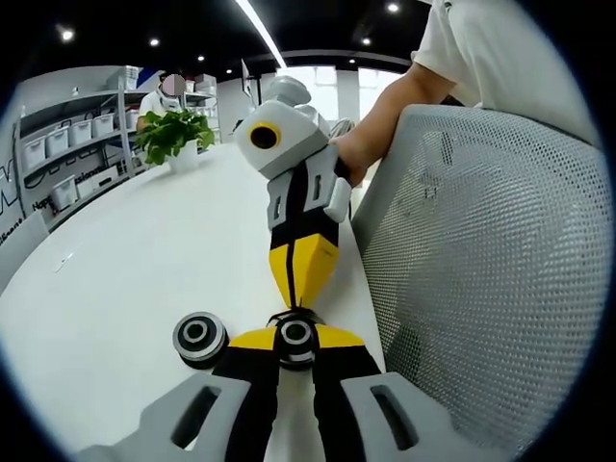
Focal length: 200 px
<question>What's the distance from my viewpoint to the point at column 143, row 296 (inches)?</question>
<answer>I'd say 6.6 inches.</answer>
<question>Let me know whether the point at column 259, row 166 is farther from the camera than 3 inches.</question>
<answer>Yes</answer>
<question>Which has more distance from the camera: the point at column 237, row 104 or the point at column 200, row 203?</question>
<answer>I'd go with the point at column 237, row 104.</answer>
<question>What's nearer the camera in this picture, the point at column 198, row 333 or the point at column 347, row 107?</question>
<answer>That's the point at column 198, row 333.</answer>
